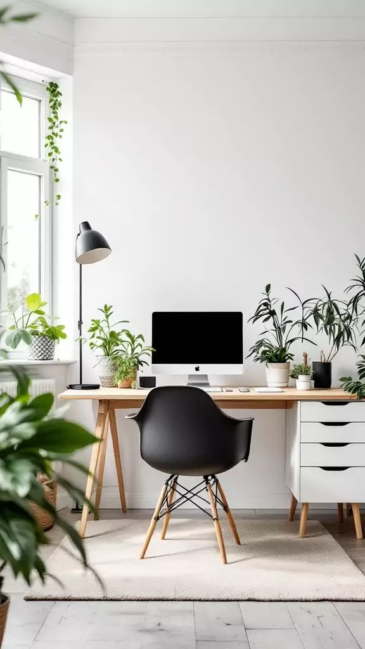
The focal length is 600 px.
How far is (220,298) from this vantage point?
3672 mm

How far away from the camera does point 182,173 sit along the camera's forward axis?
145 inches

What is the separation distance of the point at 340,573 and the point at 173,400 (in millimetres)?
1022

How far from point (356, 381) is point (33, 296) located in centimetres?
195

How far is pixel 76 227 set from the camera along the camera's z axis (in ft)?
12.2

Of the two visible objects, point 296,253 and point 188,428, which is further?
point 296,253

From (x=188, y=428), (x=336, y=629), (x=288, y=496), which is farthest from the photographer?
(x=288, y=496)

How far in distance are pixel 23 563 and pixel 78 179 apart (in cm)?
304

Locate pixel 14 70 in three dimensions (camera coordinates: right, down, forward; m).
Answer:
(-1.02, -1.54, 3.63)

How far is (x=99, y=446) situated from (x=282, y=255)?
5.23ft

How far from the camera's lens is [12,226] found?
12.0ft

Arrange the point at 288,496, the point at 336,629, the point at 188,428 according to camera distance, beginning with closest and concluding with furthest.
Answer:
the point at 336,629, the point at 188,428, the point at 288,496

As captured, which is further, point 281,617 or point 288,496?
point 288,496

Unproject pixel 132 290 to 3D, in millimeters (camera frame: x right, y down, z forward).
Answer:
(-306, -209, 3691)

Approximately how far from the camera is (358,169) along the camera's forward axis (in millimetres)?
3680

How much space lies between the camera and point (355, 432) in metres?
3.06

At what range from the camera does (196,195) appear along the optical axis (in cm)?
369

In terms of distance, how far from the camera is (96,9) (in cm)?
359

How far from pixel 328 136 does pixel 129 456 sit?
91.1 inches

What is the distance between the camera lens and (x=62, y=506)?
3.60 meters

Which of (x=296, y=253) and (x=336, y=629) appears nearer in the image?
(x=336, y=629)

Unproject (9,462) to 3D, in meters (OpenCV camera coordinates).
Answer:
(-0.29, 0.23, 1.01)

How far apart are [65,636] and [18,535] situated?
1267mm
